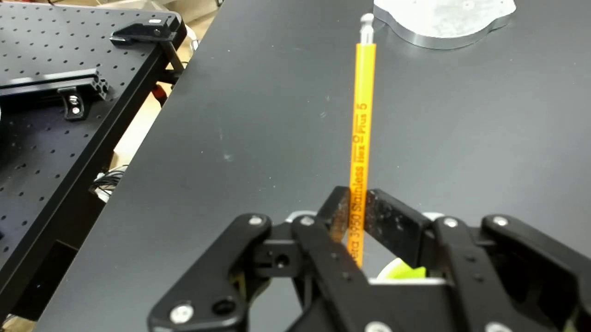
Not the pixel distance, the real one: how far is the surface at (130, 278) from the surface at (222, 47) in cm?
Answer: ~34.4 cm
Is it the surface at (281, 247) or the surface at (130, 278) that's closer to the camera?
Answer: the surface at (281, 247)
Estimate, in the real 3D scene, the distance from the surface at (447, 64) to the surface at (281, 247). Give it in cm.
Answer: ~41.7 cm
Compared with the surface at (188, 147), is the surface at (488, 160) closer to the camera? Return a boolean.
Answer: true
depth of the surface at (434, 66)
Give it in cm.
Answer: ~44.1 cm
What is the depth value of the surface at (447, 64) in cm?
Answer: ~44.0 cm
